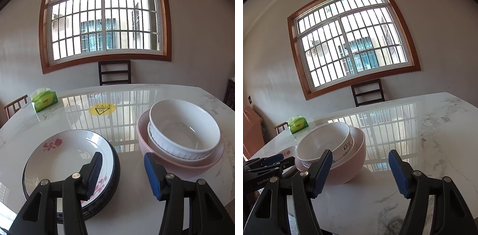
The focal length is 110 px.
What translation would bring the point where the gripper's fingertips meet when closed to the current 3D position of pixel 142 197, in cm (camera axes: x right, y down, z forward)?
(3.0, 7.8, 0.5)

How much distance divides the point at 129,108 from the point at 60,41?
4.592ft

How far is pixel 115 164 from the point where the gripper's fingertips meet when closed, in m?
0.034

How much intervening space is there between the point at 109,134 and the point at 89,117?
0.109 metres

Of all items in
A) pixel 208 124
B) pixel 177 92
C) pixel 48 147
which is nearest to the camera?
pixel 208 124

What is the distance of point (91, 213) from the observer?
0.316 feet

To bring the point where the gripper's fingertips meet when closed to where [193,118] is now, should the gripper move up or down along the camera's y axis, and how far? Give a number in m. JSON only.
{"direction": "up", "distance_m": 0.044}

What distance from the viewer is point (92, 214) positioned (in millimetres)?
95

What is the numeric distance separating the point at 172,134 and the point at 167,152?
0.251 ft

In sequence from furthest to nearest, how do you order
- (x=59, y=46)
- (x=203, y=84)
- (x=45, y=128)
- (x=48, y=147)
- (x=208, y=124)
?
(x=203, y=84) → (x=59, y=46) → (x=45, y=128) → (x=48, y=147) → (x=208, y=124)

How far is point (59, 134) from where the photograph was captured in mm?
215

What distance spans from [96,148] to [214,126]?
207 millimetres

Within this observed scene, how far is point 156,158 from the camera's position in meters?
0.111

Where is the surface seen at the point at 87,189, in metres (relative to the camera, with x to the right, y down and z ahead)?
(-0.023, 0.051, 0.065)

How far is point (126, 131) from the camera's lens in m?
0.275

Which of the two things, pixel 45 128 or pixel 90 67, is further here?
pixel 90 67

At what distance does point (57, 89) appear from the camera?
3.788 feet

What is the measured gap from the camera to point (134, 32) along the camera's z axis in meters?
1.061

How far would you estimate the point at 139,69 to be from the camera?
112.5 cm

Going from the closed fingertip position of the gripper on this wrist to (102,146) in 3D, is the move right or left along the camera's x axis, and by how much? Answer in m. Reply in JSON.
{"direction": "left", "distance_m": 0.033}

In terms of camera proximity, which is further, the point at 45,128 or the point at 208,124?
the point at 45,128

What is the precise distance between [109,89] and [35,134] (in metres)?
0.433

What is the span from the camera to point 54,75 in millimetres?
1071

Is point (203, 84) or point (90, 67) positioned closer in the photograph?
point (90, 67)

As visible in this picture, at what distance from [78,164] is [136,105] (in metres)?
0.291

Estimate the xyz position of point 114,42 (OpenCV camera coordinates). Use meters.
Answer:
(-0.043, -0.914, 1.114)

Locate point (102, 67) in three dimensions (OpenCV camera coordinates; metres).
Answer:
(-0.167, -0.538, 1.094)
